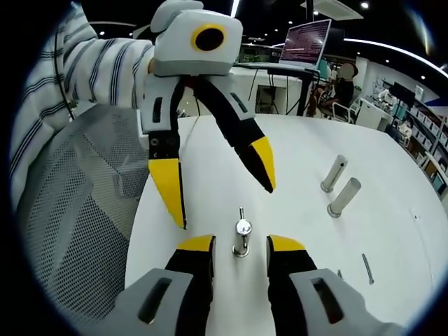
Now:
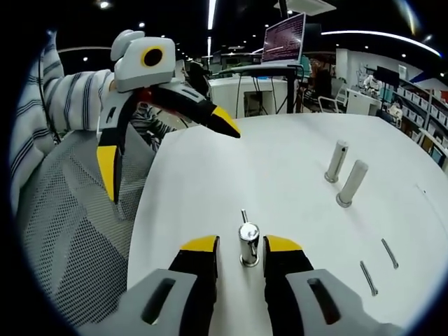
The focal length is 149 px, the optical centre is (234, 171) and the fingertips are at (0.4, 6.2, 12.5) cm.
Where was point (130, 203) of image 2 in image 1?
[135, 182]
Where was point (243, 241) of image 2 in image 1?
[237, 235]
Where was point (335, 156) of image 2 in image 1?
[333, 169]
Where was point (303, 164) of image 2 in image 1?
[303, 170]
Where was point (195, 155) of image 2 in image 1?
[206, 147]
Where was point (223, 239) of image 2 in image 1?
[218, 233]
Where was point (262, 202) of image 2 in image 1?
[260, 202]
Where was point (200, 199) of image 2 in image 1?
[204, 191]
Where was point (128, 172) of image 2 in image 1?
[132, 149]
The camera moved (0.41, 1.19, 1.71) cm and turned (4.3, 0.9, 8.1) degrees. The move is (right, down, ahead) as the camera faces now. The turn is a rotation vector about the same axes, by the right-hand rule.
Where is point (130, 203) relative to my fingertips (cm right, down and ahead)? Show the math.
Same point in image 1: (135, 182)
Lens distortion: too large to triangulate
Estimated depth: about 23.8 cm
Right of the camera: about -20.5 cm
Down from the camera: about 6.3 cm
From the fingertips = (right, down, depth) - fingertips = (-20.5, 6.3, 23.8) - (0.4, 6.2, 12.5) = (-20.9, 0.1, 11.3) cm
If I closed now, would that point be between the fingertips? no
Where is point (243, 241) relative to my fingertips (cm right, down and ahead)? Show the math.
Same point in image 1: (237, 235)
Lens distortion: small
With the camera's turn undone = (237, 235) rotated by (-4.3, -0.9, -8.1) degrees = (245, 248)
Disparity in y = 248 - 241 = 7 px, too small to triangulate
Estimated depth: about 9.1 cm
Right of the camera: about 0.6 cm
Down from the camera: about 4.6 cm
From the fingertips = (right, down, depth) - fingertips = (0.6, 4.6, 9.1) - (0.4, 6.2, 12.5) = (0.2, -1.6, -3.4) cm
If I closed now, would that point be between the fingertips? maybe
